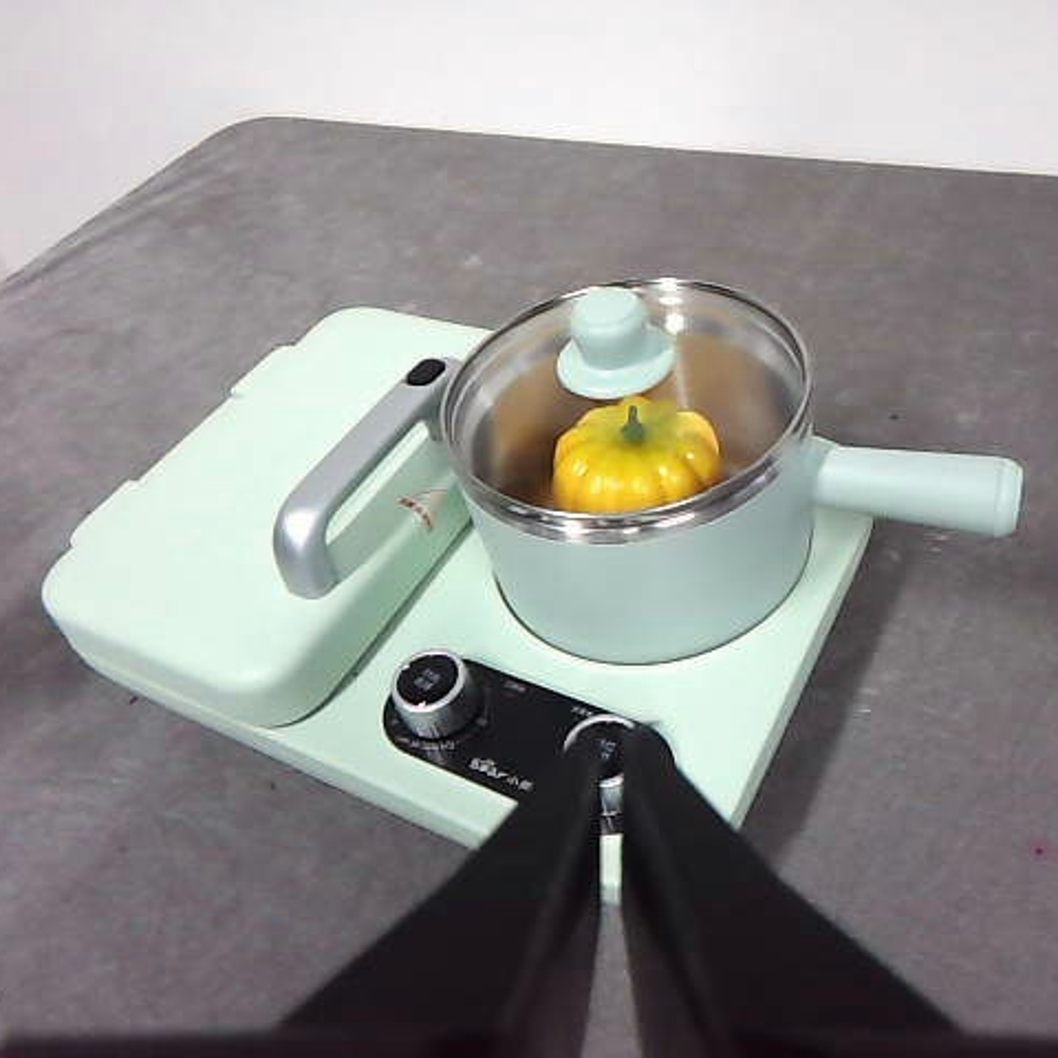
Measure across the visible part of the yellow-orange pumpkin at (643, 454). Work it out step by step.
Actual size: about 7.9 cm
Opposite edges: (554, 454), (721, 454)
Apparent size = 721 - 554 = 167 px
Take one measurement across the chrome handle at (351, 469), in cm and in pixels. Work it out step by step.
Actual size: about 12.3 cm
Opposite edges: (284, 586), (410, 369)
Apparent size = sqrt((410 - 284)^2 + (586 - 369)^2) = 251 px
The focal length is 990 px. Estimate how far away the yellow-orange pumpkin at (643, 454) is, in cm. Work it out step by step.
Depth = focal length * actual size / apparent size = 990 * 7.9 / 167 = 46.8 cm
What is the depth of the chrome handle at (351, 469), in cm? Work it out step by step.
Depth = focal length * actual size / apparent size = 990 * 12.3 / 251 = 48.5 cm
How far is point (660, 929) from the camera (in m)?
0.092
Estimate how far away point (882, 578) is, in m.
0.517
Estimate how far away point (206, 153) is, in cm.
105.1
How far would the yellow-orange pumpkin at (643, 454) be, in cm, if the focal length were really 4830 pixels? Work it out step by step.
Depth = focal length * actual size / apparent size = 4830 * 7.9 / 167 = 228.5 cm
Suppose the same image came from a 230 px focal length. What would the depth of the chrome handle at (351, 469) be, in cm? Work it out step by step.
Depth = focal length * actual size / apparent size = 230 * 12.3 / 251 = 11.3 cm
